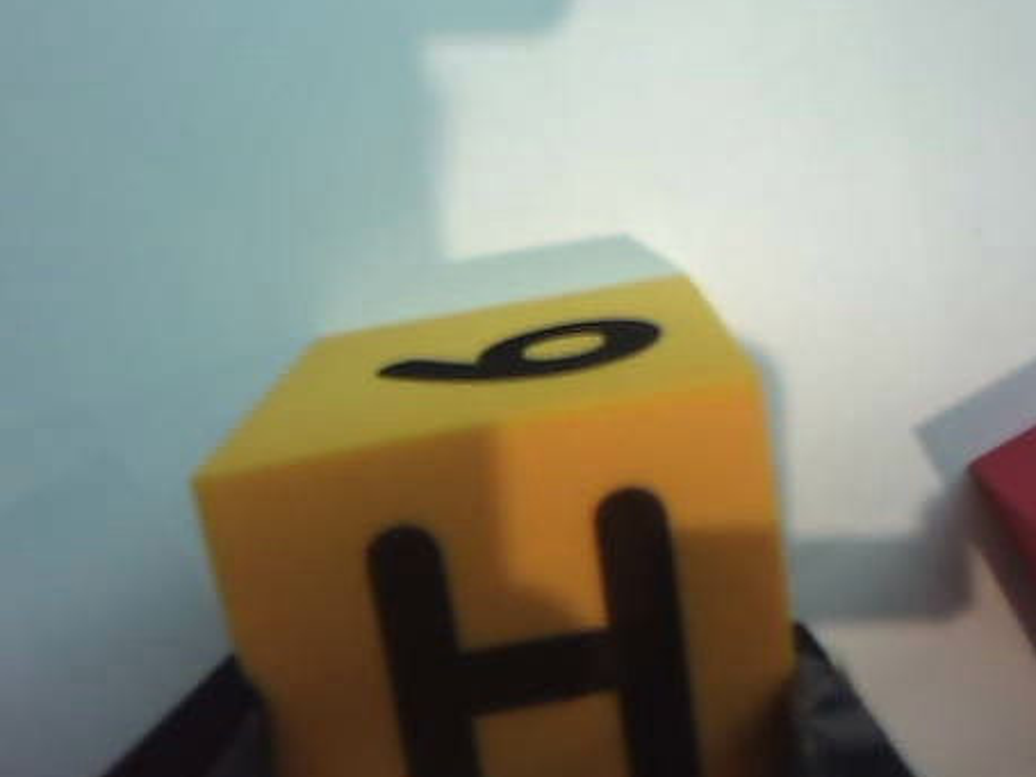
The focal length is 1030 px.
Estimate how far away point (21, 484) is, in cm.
13.8
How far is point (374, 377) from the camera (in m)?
0.108
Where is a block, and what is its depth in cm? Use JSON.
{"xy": [492, 525], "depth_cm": 8.6}
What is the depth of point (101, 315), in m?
0.136
